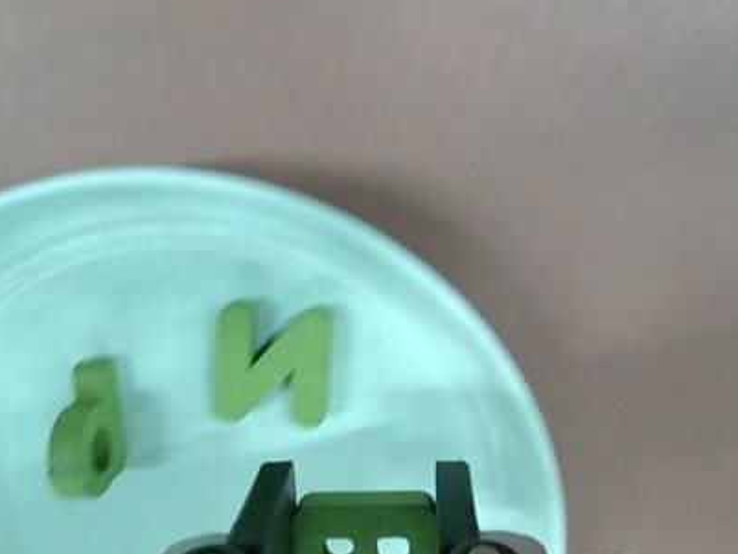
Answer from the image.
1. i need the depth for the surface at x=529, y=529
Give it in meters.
Maybe 0.189 m.
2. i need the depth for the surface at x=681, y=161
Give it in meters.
Maybe 0.185 m.
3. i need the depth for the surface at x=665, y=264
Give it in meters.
Maybe 0.192 m.
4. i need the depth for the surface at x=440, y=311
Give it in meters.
Maybe 0.176 m.
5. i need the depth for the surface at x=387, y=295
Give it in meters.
Maybe 0.186 m.
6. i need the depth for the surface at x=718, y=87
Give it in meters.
Maybe 0.180 m.
